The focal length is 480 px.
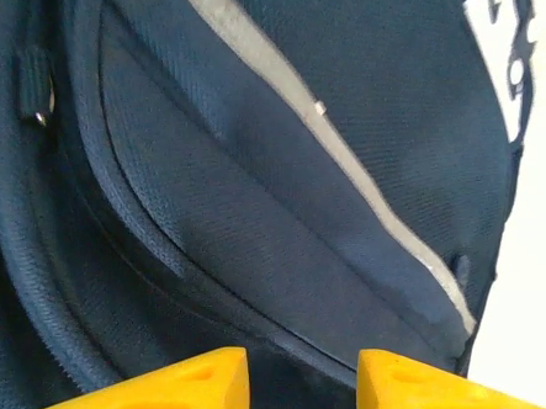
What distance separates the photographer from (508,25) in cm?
25.8

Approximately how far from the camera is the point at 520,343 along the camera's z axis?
0.546 metres

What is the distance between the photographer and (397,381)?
0.074m

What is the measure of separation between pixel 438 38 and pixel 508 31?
0.328ft

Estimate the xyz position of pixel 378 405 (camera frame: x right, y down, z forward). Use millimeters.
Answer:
(16, 30, 70)

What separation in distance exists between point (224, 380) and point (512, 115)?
25.8 cm

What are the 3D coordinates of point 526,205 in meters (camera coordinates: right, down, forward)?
(0.318, 0.001, 0.585)

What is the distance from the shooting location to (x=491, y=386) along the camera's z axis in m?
0.480

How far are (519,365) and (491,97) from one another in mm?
428

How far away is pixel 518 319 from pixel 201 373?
0.563 metres

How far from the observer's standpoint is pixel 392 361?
81 mm

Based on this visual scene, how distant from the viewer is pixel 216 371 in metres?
0.079

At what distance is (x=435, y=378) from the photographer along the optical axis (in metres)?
0.074

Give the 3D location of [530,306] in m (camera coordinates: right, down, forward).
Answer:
(0.321, 0.127, 0.577)

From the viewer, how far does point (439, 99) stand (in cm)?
19.5

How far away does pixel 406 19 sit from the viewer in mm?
170
